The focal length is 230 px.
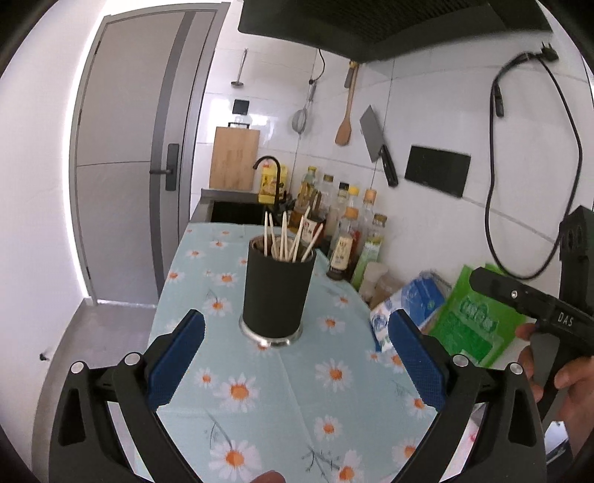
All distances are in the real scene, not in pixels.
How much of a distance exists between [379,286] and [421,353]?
43.3 centimetres

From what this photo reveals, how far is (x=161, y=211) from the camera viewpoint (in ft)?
3.974

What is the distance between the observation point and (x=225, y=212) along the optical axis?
4.005 ft

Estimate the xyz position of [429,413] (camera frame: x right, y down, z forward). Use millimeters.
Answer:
(212, 266, 253)

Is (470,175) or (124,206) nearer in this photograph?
(470,175)

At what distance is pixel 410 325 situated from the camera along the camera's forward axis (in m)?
0.091

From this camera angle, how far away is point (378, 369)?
1.133ft

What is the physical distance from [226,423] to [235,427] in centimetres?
1.3

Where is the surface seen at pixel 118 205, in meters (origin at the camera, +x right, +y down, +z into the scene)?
(-1.128, -0.269, 1.091)

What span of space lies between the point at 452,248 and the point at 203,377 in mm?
490

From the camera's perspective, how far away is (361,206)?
658mm

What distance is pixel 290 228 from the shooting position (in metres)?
0.937

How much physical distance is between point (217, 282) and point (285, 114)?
3.563 ft

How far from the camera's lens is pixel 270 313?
0.348m

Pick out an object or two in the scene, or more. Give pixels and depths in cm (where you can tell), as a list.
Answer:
- cleaver (378, 148): 57.3 cm
- daisy-print tablecloth (259, 389): 28.1 cm
- blue-white packet (408, 304)
- black cylindrical utensil holder (276, 293): 33.2 cm
- black faucet (278, 178): 117.6 cm
- green bag (479, 319): 27.4 cm

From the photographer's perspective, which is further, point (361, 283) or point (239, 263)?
point (239, 263)

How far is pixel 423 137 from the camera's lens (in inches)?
16.86
